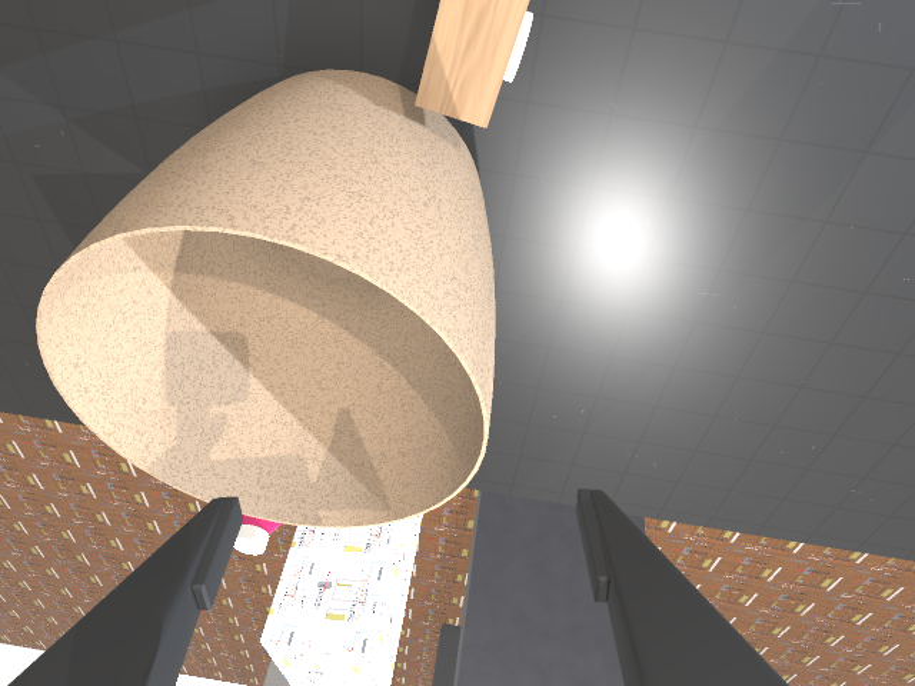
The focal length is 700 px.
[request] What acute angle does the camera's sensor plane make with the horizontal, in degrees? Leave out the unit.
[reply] 46
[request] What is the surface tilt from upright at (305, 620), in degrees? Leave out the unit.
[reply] 0
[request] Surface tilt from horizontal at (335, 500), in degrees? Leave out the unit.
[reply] 89
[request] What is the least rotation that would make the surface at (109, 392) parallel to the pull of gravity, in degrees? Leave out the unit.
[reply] 1
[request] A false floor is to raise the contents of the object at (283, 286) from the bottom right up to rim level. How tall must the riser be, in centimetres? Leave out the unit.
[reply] 20.1
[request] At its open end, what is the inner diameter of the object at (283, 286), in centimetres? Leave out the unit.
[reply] 23.0
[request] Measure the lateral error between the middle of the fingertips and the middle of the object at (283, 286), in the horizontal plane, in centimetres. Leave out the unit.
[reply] 20.4
